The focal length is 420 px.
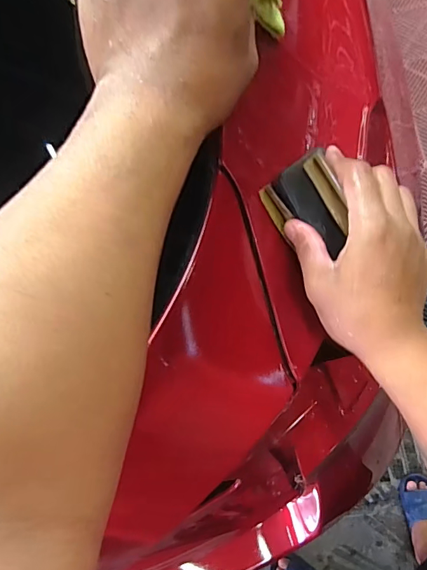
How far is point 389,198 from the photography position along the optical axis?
1.050 ft

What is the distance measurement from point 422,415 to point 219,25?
0.267 m

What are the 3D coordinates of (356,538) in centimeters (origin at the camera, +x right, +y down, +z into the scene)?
(44.2, 80.2, 112.7)

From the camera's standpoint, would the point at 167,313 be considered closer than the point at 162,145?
No

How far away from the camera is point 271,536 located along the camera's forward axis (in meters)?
0.590

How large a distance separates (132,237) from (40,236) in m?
0.040

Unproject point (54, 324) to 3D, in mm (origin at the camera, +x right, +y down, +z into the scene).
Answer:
(-58, 20, 179)

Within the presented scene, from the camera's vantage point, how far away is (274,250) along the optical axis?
0.368m

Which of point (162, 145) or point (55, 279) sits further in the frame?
point (162, 145)

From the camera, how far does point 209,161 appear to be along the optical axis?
350mm

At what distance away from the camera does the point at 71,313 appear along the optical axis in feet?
0.612

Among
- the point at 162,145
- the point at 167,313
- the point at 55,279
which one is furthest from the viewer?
the point at 167,313

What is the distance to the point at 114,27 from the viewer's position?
299mm

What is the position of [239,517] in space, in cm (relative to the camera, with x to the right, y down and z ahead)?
(3.4, 34.2, 56.1)

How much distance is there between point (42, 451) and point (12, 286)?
0.205 feet

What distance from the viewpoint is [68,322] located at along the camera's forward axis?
18.4cm

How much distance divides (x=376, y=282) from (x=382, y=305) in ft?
0.054

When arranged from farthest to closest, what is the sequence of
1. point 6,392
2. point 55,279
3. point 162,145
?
point 162,145 → point 55,279 → point 6,392

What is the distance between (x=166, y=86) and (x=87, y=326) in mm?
158

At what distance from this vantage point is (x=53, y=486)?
159 millimetres

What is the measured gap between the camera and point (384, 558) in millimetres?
1066

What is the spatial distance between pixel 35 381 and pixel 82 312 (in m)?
0.035
